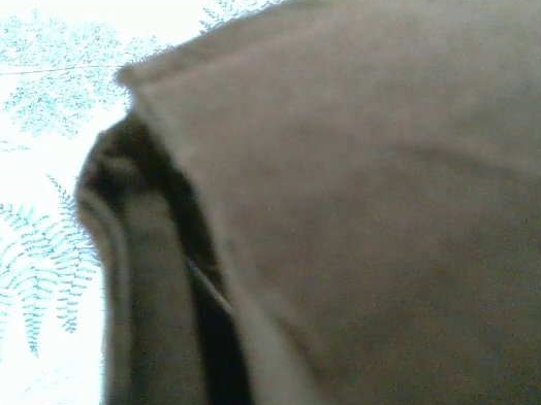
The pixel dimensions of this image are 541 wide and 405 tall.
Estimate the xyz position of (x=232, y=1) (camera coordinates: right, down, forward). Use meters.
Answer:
(-0.030, -0.160, 0.323)

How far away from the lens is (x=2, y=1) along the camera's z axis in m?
0.265

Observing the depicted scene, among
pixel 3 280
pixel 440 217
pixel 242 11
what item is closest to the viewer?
pixel 440 217

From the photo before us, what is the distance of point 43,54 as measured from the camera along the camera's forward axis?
0.269 metres

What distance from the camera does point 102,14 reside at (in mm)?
286

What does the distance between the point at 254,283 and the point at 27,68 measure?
24.2cm

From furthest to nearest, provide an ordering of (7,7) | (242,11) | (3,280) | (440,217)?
(242,11), (7,7), (3,280), (440,217)

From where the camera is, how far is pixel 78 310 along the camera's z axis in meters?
0.253

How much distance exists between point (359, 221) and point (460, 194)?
3.4 cm

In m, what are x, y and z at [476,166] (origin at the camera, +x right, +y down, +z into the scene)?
(0.068, -0.012, 0.131)

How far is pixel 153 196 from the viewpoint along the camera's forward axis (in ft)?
0.443

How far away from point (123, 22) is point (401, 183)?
0.251m

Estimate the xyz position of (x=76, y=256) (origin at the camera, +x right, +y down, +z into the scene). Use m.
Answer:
(-0.123, 0.034, 0.257)

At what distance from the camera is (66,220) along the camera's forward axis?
0.259 m

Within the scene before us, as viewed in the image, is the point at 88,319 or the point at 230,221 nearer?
the point at 230,221

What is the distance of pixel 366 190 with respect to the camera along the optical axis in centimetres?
12.8

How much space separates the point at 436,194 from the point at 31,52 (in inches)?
10.57

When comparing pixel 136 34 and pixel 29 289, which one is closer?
pixel 29 289

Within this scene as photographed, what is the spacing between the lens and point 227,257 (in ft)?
0.380

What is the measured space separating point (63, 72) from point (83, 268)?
5.13 inches

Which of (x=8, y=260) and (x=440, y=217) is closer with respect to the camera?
(x=440, y=217)

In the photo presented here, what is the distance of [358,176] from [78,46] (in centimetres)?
23.7

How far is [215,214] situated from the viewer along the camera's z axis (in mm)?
124
